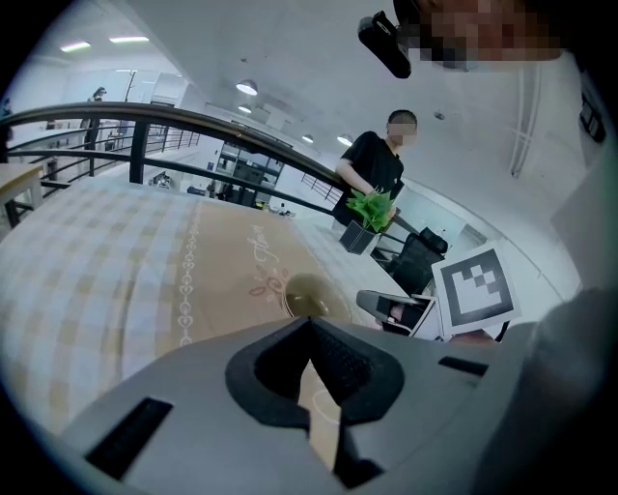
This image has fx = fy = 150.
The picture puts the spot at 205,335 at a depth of 14.4 centimetres.
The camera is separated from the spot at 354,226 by 59.0 centimetres.
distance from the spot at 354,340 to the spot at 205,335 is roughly 18.5 centimetres
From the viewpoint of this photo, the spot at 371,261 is 64.1 centimetres away.
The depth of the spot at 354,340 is 6.7 centimetres.
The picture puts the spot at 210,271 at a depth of 22.5 centimetres.
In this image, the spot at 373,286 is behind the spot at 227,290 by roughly 23.7 centimetres.
